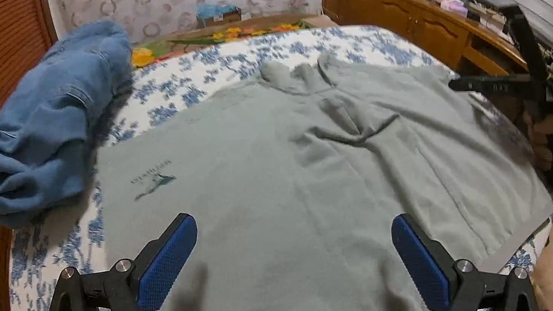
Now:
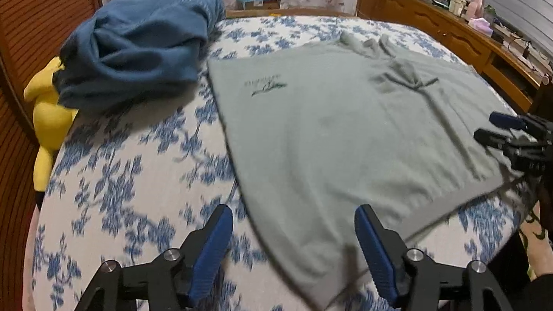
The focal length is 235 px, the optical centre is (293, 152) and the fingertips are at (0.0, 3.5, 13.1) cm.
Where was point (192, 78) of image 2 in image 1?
[76, 190]
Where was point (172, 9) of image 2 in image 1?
[40, 113]
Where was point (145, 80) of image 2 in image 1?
[34, 205]
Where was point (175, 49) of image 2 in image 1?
[49, 164]
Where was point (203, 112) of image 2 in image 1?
[94, 228]
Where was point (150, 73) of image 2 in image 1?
[35, 198]
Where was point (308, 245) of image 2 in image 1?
out of view
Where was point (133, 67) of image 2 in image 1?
[22, 194]
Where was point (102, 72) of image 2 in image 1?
[1, 202]
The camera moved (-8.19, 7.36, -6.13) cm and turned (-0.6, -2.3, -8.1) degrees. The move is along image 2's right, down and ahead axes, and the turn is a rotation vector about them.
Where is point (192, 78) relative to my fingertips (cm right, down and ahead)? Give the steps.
Same point in image 1: (76, 190)
Lens distortion: too large to triangulate
Depth by eye: about 19.6 cm
Right of the camera: about -9.4 cm
Down from the camera: about -6.8 cm
Offset = (right, down, depth) - fingertips = (-9.4, -6.8, 19.6) - (0.0, 3.5, 13.1) = (-9.4, -10.3, 6.5) cm
Between the fingers? no
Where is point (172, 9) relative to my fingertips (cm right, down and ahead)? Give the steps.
Same point in image 1: (40, 113)
Lens distortion: too large to triangulate
Depth by eye: about 17.0 cm
Right of the camera: about -11.4 cm
Down from the camera: about -13.5 cm
Offset = (right, down, depth) - fingertips = (-11.4, -13.5, 17.0) - (0.0, 3.5, 13.1) = (-11.4, -17.0, 3.9) cm
Between the fingers? no
